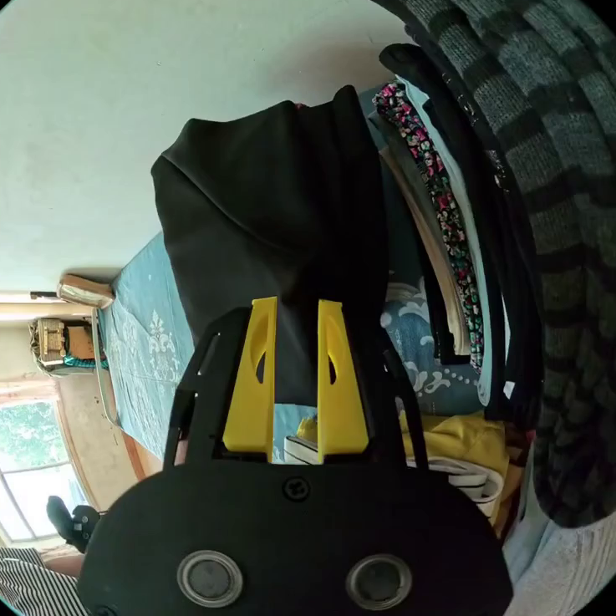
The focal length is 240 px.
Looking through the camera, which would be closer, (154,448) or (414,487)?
(414,487)

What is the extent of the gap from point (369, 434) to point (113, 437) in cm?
361.6

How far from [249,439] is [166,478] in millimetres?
26

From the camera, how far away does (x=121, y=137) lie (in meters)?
0.33

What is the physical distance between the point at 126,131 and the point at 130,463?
11.970ft

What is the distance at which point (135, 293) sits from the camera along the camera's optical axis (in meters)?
0.76

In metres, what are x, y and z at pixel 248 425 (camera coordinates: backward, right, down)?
(-0.064, -0.018, 0.035)

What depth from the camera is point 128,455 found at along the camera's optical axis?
2.19 meters

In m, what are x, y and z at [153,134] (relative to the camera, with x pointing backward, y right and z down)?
(-0.366, -0.336, -0.382)

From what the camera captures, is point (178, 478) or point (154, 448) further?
point (154, 448)

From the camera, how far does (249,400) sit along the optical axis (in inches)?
2.77

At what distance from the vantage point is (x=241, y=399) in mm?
70

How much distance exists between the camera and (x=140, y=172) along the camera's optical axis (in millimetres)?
457

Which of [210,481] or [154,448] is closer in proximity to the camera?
[210,481]

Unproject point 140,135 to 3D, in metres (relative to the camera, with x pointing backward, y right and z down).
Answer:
(-0.352, -0.361, -0.378)

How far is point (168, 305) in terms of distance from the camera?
604mm

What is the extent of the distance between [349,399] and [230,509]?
1.89 inches

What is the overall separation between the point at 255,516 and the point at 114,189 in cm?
78.0

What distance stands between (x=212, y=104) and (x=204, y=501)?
57.6 centimetres

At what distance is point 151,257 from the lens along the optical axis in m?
0.67

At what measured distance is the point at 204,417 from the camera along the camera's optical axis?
6.3cm
